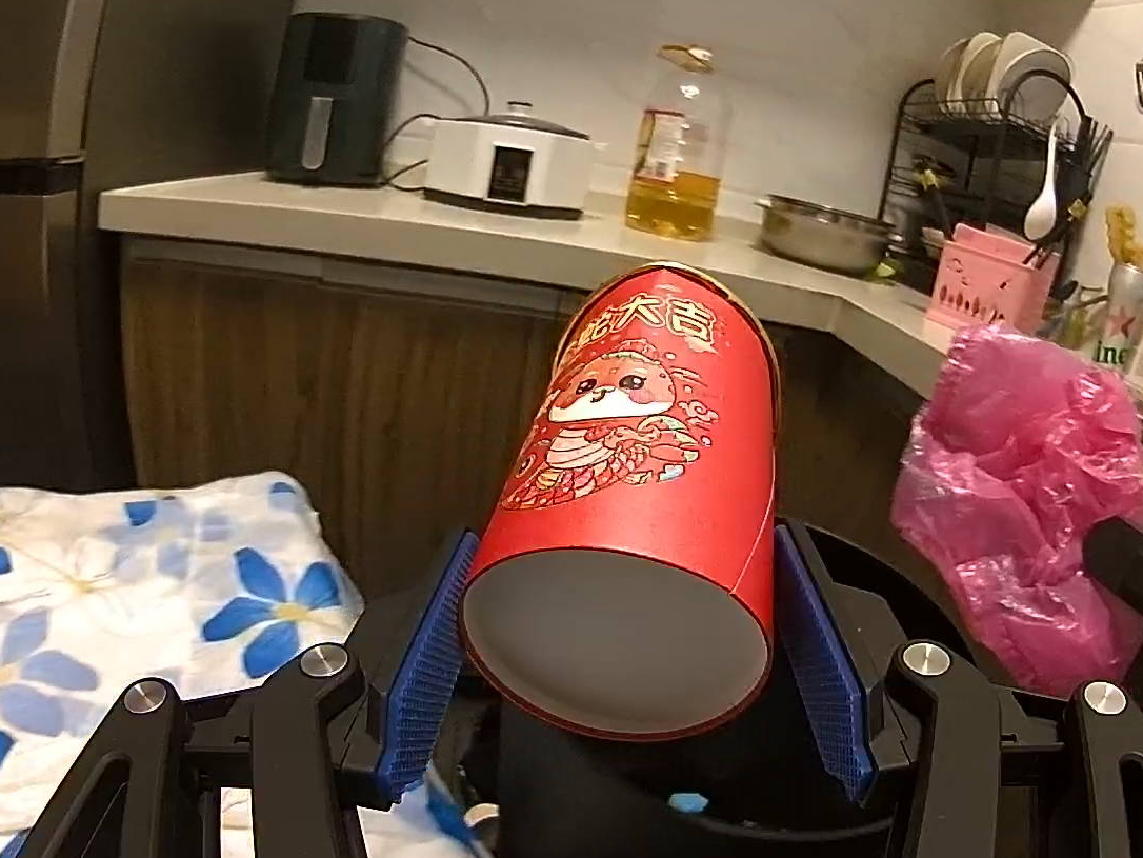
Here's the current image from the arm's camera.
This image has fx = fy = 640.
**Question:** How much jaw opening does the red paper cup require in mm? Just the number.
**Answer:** 45

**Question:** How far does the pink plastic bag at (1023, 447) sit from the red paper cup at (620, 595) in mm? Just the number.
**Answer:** 139

